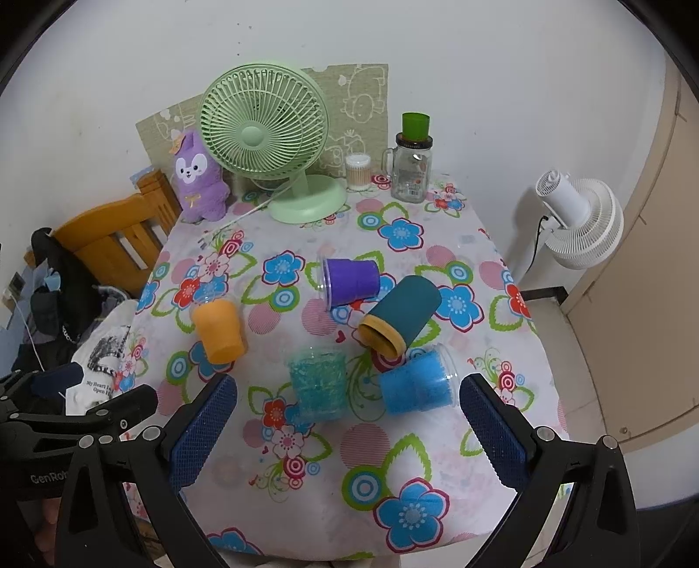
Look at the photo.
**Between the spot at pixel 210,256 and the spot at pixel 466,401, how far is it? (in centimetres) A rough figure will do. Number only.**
52

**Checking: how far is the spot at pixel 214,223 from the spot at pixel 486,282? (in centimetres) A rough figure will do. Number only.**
58

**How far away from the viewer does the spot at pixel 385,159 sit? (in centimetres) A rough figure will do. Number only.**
59

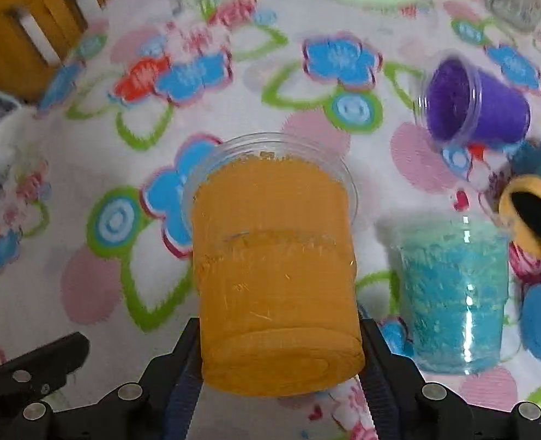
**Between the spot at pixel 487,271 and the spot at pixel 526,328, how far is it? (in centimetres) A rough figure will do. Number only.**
10

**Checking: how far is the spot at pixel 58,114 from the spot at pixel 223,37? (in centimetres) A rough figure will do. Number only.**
19

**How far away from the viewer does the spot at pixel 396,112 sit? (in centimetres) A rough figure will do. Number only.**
26

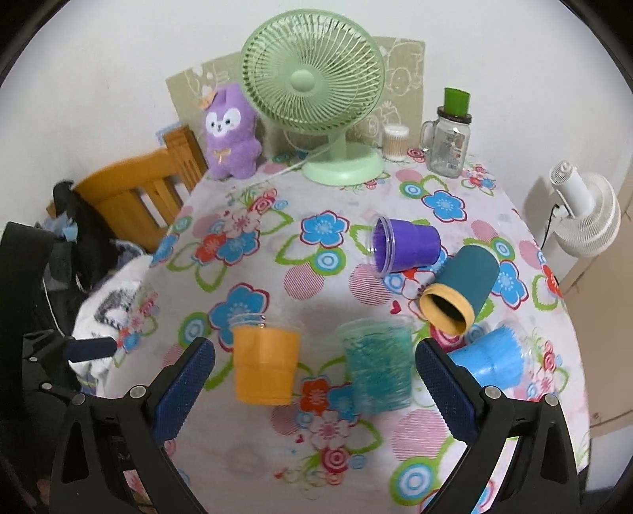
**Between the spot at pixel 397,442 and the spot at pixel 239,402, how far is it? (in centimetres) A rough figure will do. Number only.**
17

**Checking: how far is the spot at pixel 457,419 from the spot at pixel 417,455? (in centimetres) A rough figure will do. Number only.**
18

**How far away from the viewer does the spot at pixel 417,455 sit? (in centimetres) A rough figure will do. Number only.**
17

